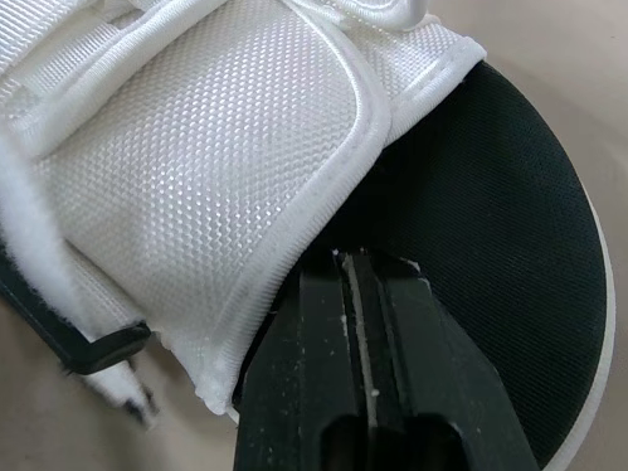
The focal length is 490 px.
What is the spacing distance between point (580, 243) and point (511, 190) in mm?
17

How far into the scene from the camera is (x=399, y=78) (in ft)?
0.336

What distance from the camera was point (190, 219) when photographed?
3.23 inches

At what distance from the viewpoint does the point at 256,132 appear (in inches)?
3.45

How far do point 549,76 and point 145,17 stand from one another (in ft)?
0.362

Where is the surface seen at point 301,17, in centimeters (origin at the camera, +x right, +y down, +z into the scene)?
(-0.3, -4.7, 10.4)

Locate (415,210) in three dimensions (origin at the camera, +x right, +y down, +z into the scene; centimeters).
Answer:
(2.1, -0.5, 10.1)

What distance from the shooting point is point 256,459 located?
2.16 inches

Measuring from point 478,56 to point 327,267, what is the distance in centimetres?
6.5

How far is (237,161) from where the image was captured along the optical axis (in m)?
0.085

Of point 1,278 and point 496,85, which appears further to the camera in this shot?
point 496,85

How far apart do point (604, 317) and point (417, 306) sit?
0.156ft

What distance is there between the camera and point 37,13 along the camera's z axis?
8.6 centimetres

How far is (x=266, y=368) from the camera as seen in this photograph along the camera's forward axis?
6.5 centimetres

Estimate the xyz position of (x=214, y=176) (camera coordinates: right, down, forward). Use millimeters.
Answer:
(-17, -10, 84)

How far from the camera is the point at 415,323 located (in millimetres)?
67

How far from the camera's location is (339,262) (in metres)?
0.082

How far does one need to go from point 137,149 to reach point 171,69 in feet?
0.063

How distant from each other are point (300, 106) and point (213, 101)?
0.016 metres
